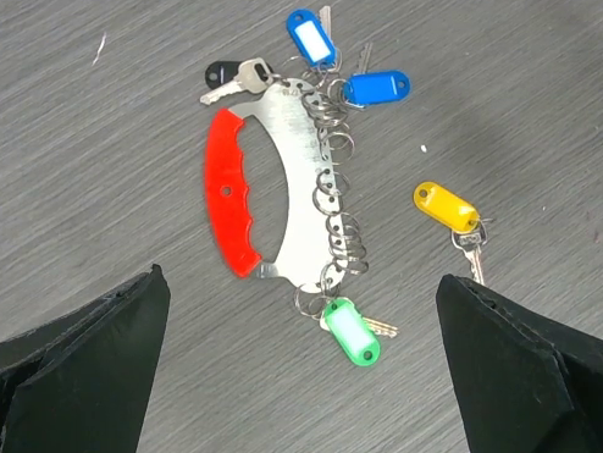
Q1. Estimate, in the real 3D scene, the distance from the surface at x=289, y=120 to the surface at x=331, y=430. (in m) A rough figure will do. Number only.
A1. 0.21

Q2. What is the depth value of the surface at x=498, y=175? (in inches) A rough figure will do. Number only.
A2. 13

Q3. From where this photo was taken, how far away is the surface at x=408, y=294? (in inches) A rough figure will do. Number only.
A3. 13

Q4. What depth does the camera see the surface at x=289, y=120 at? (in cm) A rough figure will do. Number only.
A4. 34

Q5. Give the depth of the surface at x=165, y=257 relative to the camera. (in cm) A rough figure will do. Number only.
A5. 32

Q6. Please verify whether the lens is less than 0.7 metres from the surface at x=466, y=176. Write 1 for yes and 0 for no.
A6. 1

